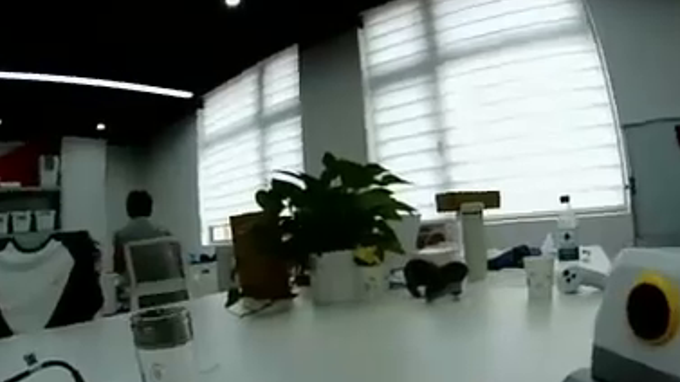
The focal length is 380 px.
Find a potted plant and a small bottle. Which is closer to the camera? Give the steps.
Potted plant: pixel (334, 213), depth ≈ 88.0 cm
Small bottle: pixel (567, 222), depth ≈ 97.8 cm
Depths: 88.0 < 97.8
Answer: potted plant
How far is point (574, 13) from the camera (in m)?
1.819
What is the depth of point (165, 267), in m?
2.312
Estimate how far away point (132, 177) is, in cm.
447.4
